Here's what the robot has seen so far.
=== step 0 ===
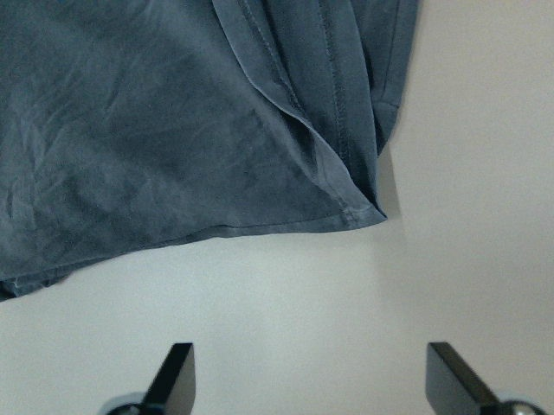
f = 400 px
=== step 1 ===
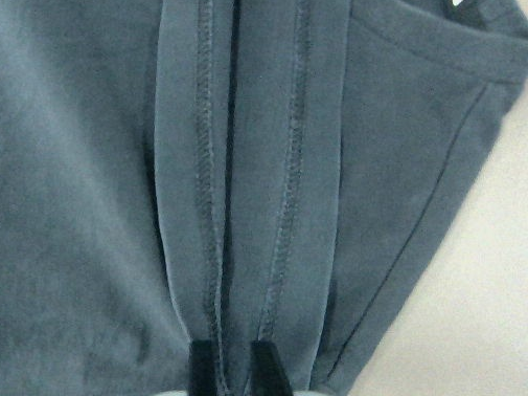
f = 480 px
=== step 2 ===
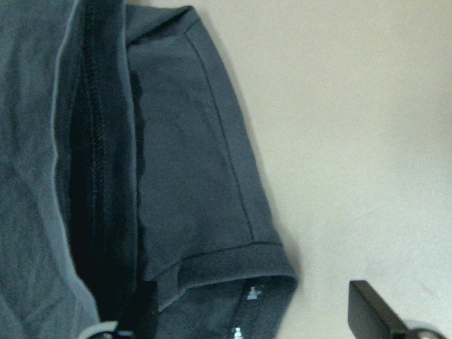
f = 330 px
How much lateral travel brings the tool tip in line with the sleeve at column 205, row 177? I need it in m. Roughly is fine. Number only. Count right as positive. -0.03
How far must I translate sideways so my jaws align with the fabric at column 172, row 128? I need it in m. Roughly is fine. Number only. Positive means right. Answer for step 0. -0.09
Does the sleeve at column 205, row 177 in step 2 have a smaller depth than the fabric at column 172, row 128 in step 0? yes
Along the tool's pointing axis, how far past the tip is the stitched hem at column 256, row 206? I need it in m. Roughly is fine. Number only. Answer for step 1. 0.05
